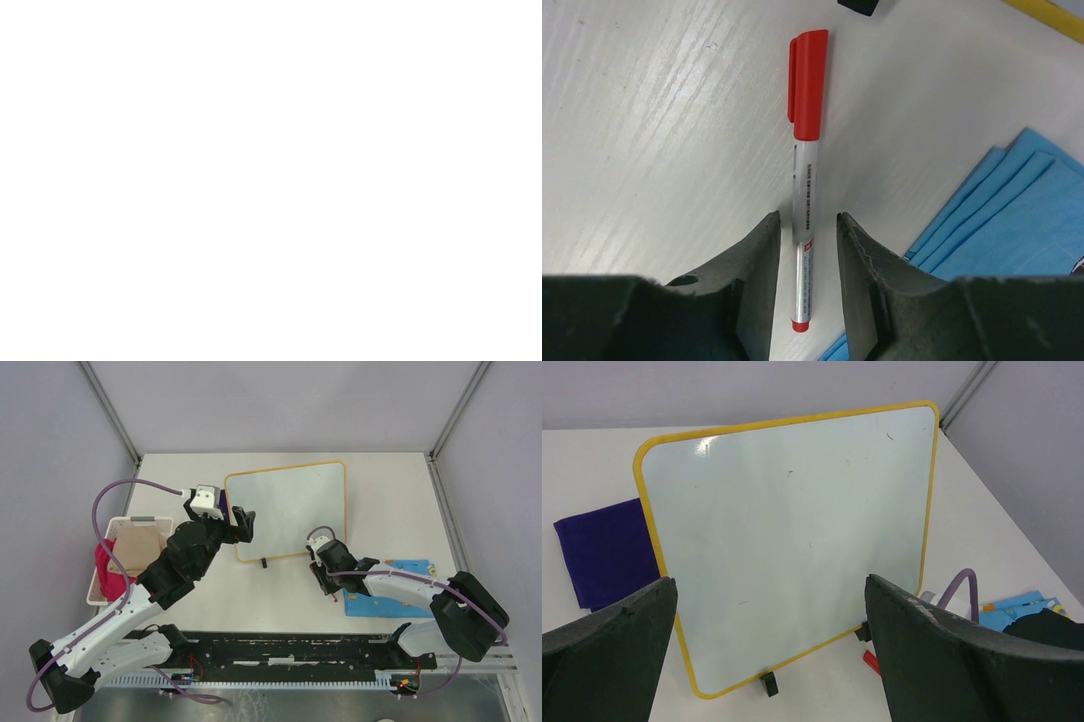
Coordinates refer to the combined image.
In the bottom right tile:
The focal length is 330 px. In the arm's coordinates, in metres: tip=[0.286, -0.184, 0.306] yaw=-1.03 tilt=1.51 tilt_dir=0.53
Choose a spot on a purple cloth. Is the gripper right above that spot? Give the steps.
Purple cloth: pixel (607, 549)
Going straight down, the gripper lands at: (724, 695)
Offset right in the picture ≈ -0.176 m
Offset up in the picture ≈ 0.183 m
Picture right, in the arm's axes = (cos(yaw), sin(yaw)) = (cos(-1.03), sin(-1.03)) = (0.515, -0.857)
Picture up, in the arm's axes = (-sin(yaw), cos(yaw)) = (0.857, 0.515)
Move = offset right × picture right + offset up × picture up = -0.176 × (0.515, -0.857) + 0.183 × (0.857, 0.515) = (0.066, 0.245) m
New position = tip + move = (0.286, -0.184) + (0.066, 0.245) = (0.352, 0.061) m
Distance to move = √(0.066² + 0.245²) = 0.254 m
Lined up (within 0.02 m)? 0.254 ≥ 0.02, so no
